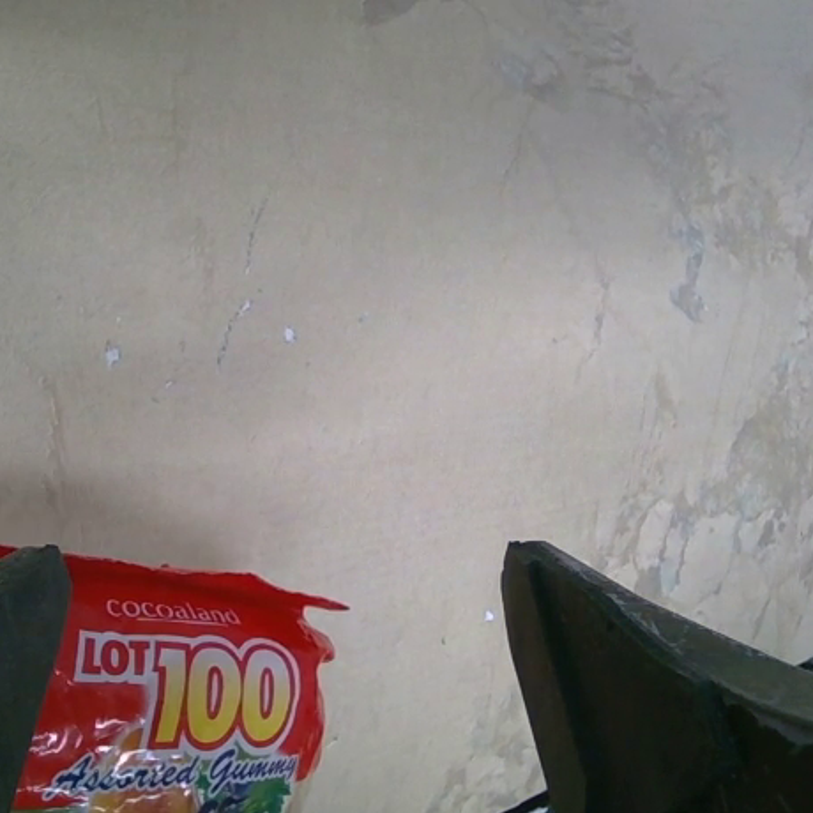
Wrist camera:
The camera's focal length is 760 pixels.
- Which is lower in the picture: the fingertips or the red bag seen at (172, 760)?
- The red bag seen at (172, 760) is lower in the picture.
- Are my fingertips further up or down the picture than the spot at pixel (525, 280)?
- The fingertips are further down in the picture.
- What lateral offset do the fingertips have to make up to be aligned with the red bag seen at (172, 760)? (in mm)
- 30 mm to the left or so.
